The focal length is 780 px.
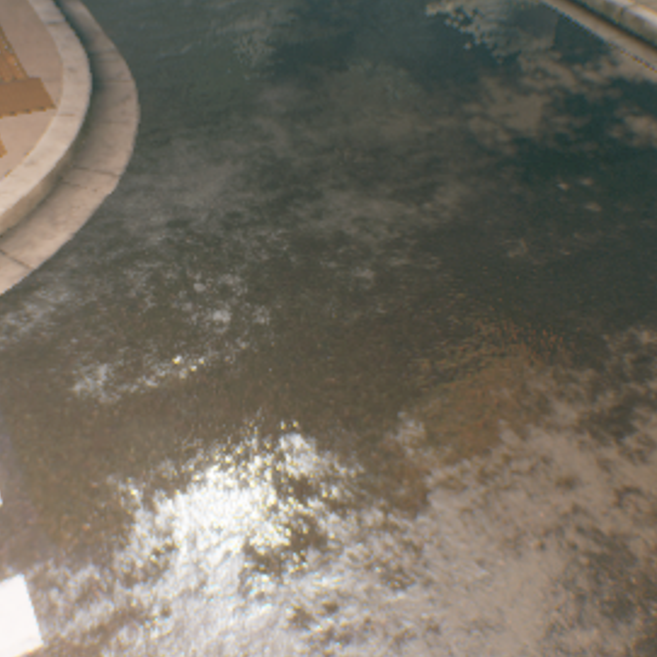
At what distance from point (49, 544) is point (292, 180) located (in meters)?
3.26

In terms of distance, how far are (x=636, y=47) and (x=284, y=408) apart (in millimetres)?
6177

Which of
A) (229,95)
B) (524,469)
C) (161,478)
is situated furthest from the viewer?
(229,95)

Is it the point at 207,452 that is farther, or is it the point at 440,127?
the point at 440,127

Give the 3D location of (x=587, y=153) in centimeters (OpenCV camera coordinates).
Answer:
(211, -149, 671)

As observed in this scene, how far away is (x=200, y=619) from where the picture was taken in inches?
138

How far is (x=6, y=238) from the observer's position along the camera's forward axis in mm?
4871

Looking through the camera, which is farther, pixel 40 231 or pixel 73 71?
pixel 73 71

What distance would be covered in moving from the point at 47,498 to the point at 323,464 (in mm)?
1413

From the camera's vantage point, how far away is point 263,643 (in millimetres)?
3493

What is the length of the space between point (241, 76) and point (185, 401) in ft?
12.1

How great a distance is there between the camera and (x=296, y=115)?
6.49m

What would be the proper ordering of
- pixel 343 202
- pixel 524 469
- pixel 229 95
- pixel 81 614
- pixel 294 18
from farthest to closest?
1. pixel 294 18
2. pixel 229 95
3. pixel 343 202
4. pixel 524 469
5. pixel 81 614

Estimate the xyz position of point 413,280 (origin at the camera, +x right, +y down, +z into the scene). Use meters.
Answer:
(0.53, -0.35, 5.28)

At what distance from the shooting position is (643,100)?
7.52 m

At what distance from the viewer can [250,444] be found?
4166 millimetres

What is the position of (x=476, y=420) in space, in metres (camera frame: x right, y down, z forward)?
(0.79, 0.49, 4.55)

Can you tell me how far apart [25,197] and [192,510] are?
248 centimetres

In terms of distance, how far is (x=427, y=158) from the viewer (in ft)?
20.7

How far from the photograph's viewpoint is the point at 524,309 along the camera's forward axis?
207 inches

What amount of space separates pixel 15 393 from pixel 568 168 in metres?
4.66

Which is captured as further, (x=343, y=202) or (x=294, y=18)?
(x=294, y=18)

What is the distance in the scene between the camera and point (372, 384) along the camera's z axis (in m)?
4.60
